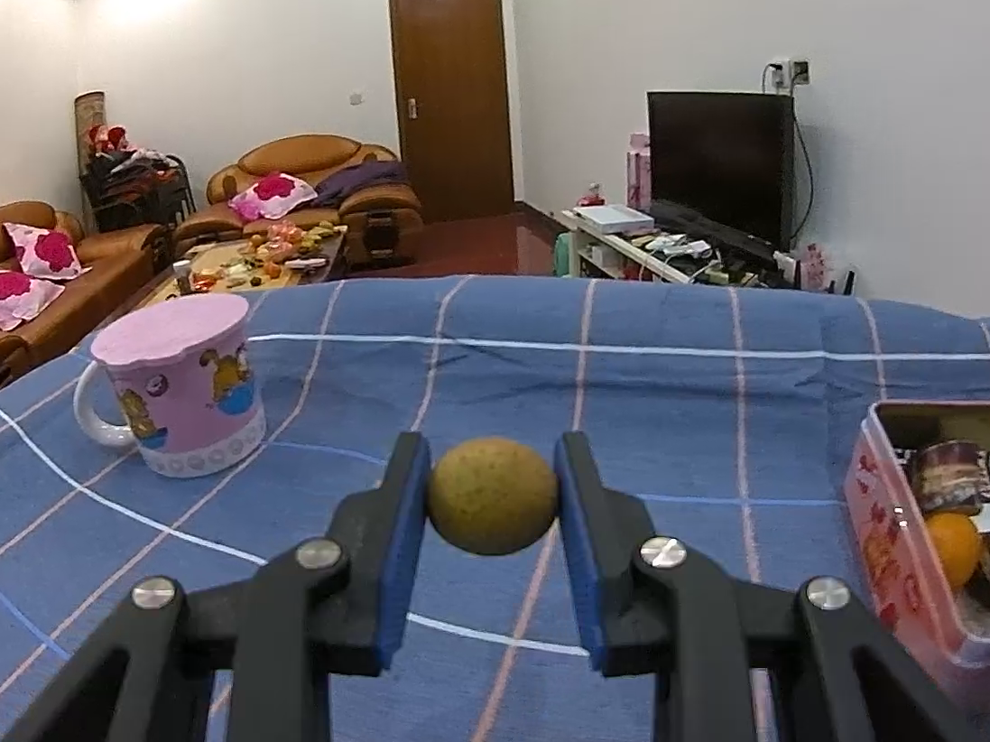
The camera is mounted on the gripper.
1. If you swept your gaze across the photo from one side edge to the other, which edge, left or right, should you start from to reach the pink lidded mug as late as possible?
right
2. Is a leftward sweep from the image centre the one that risks meeting the pink lidded mug?
yes
3. Which of the small yellow-green round fruit at <492, 496> or the pink lidded mug could the wrist camera touch with a shorter straight move?
the small yellow-green round fruit
